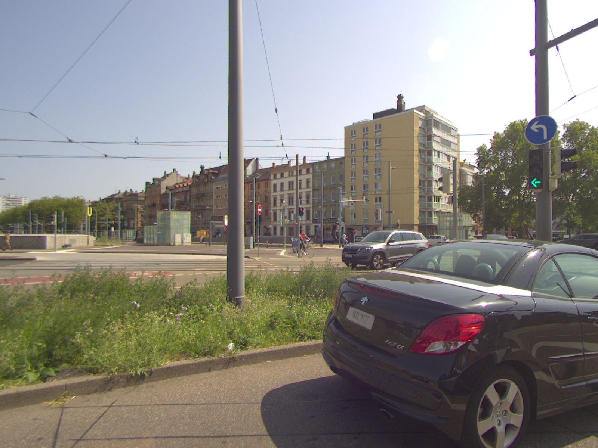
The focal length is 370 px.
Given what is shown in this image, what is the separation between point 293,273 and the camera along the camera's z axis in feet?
24.0

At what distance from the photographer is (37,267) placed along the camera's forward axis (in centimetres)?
1564

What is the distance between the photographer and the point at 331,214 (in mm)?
77727

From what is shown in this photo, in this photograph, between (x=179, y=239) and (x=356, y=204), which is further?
(x=356, y=204)

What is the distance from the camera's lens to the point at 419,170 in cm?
6633

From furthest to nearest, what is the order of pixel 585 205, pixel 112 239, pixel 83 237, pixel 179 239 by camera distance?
pixel 585 205, pixel 112 239, pixel 179 239, pixel 83 237

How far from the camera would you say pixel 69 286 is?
6.08 metres

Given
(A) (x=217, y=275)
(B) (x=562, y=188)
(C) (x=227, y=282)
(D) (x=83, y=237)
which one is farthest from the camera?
(B) (x=562, y=188)

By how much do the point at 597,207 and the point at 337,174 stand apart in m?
44.6

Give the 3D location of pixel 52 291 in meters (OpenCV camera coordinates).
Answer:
(-3.75, 0.99, 5.77)

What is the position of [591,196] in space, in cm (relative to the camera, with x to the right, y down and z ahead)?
(4499, -413, 5493)

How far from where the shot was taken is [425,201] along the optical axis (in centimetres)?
6730

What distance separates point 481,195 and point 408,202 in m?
12.8

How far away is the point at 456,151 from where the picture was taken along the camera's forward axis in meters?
78.5

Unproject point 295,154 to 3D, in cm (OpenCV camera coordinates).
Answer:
(-29, -548, 3007)

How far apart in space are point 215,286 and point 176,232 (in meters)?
41.4

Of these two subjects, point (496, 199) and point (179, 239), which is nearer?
point (179, 239)

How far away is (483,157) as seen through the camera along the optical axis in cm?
6604

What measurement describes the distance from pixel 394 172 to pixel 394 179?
128 cm

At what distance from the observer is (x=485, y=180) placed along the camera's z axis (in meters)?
61.5

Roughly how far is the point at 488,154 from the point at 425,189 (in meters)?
12.3

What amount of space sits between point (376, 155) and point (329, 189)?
43.0 ft

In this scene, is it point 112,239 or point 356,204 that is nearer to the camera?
point 112,239
